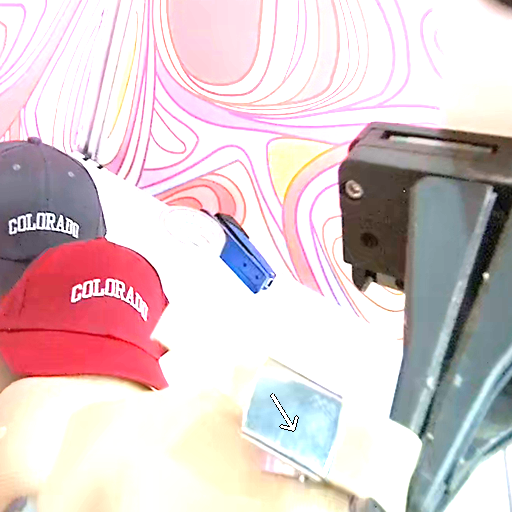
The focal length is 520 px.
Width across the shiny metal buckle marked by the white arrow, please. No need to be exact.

Approximately 20 mm.

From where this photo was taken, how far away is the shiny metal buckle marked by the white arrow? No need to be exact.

Approximately 109 mm.

